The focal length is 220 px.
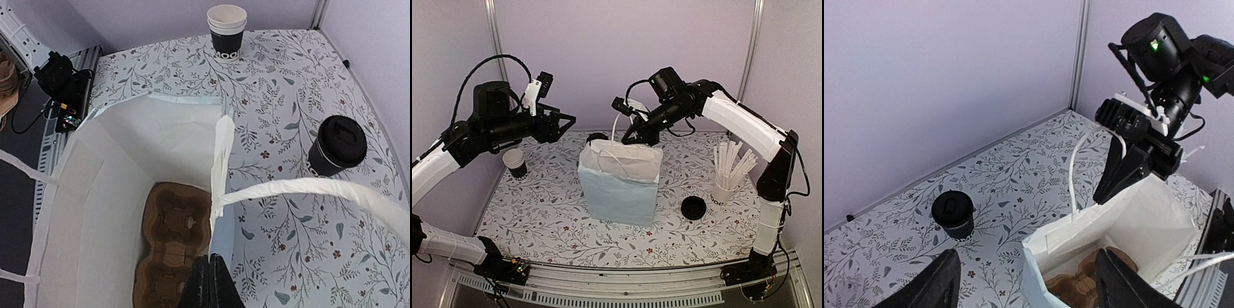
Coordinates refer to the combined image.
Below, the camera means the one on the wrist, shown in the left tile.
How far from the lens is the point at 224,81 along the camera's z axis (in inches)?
19.11

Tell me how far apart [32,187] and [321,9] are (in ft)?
3.174

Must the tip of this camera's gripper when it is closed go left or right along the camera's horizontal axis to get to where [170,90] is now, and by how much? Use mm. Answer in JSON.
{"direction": "left", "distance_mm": 82}

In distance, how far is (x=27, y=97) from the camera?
1.719 ft

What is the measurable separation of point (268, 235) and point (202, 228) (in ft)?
0.378

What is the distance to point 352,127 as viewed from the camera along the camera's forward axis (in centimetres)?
28.5

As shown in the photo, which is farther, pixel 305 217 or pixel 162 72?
pixel 162 72

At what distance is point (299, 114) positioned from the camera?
1.441 ft

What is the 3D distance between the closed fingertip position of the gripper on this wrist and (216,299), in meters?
0.032

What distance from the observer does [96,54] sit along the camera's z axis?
57.1cm

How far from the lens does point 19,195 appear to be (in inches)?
15.39

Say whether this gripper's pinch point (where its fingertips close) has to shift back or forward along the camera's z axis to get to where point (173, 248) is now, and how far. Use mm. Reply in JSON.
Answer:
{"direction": "forward", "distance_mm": 212}

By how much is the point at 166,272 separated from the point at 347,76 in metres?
0.621

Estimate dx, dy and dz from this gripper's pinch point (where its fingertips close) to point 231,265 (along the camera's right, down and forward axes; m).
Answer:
(0.041, 0.134, 0.234)

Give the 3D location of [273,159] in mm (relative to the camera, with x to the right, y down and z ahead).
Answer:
(128, 13, 401)

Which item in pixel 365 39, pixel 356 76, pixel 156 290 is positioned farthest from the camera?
pixel 356 76

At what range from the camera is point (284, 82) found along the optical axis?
479 millimetres

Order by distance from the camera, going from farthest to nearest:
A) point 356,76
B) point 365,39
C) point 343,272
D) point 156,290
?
point 356,76 > point 365,39 > point 343,272 > point 156,290

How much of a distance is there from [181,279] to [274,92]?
41.9 cm

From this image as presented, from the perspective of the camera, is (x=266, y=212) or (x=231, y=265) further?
(x=266, y=212)

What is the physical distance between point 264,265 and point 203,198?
0.156m

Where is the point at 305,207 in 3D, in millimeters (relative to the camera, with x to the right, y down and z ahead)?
(179, 100, 358)

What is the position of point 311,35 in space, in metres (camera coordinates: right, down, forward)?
(0.330, -0.364, 0.560)

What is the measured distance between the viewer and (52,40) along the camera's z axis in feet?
1.719

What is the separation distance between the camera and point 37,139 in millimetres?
454

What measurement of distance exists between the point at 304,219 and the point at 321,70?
0.387 meters
